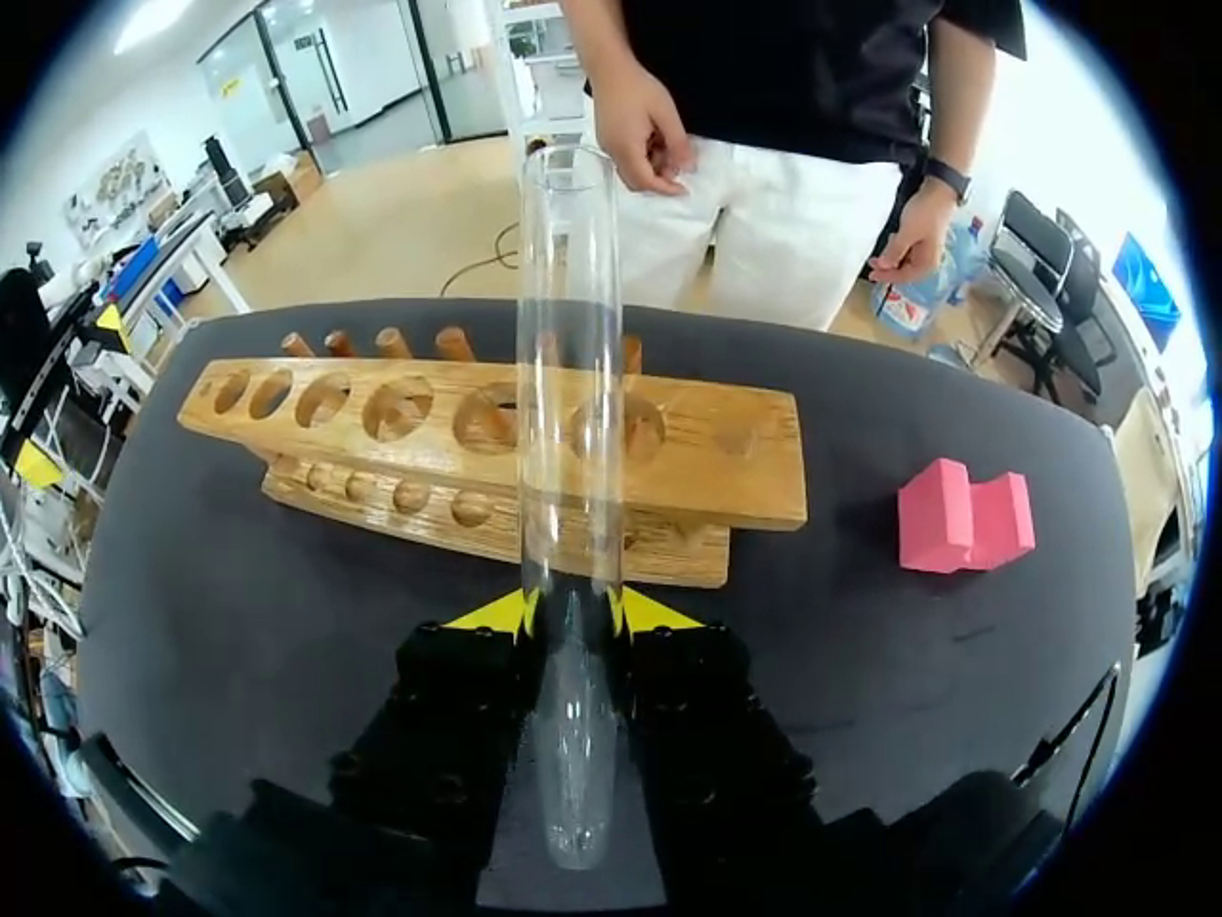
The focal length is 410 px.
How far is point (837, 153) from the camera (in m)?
0.232
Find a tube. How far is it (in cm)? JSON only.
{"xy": [569, 310], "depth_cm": 8.5}
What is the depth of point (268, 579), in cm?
15.8
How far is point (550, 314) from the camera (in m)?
0.085
